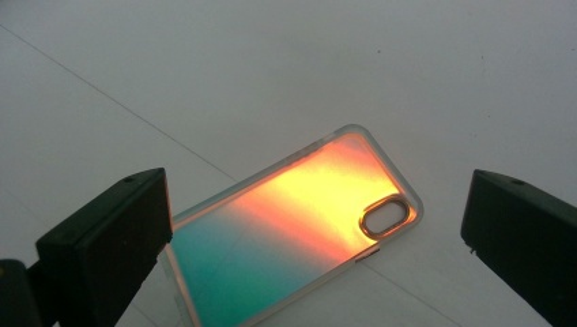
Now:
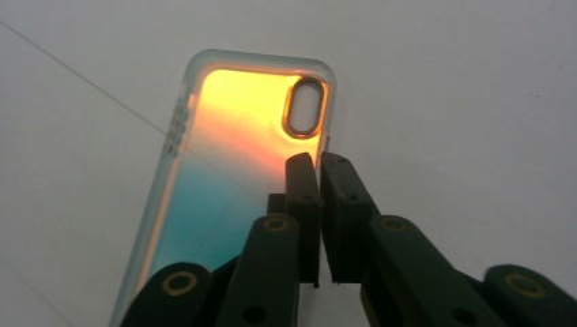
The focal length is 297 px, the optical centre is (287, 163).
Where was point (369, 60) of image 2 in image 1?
[357, 112]
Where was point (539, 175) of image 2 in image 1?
hidden
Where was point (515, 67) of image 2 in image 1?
[460, 119]
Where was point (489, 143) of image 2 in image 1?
[443, 172]
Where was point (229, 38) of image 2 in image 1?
[255, 94]
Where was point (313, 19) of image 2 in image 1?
[317, 82]
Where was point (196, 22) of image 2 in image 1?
[230, 82]
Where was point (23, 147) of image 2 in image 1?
[96, 171]
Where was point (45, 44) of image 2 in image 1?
[115, 95]
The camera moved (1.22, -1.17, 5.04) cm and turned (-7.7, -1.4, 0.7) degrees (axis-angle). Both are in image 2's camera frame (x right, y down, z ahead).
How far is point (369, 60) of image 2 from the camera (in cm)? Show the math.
Same point in image 1: (357, 112)
Lens distortion: small
Without the rotation = (357, 112) rotated by (7.7, 1.4, -0.7) degrees = (366, 68)
Shift in y = 68 − 60 = 8 px, too small to triangulate
Estimated depth ≈ 14.9 cm
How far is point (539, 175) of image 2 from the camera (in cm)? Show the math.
Same point in image 1: hidden, so can't triangulate
Estimated depth ≈ 12.8 cm
